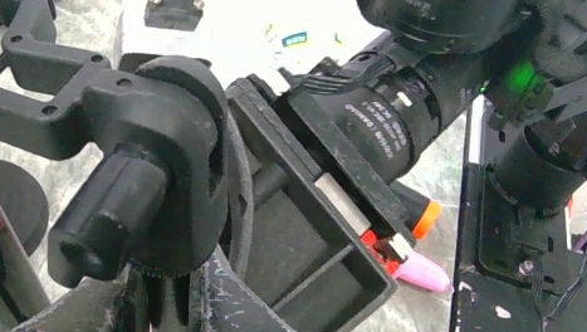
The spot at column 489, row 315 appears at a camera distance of 43.6 centimetres.
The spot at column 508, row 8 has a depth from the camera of 23.3 centimetres.
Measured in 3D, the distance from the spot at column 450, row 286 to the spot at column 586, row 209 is 15.9 centimetres.
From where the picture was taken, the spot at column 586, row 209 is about 51.8 centimetres away.
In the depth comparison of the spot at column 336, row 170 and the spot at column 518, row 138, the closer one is the spot at column 336, row 170.
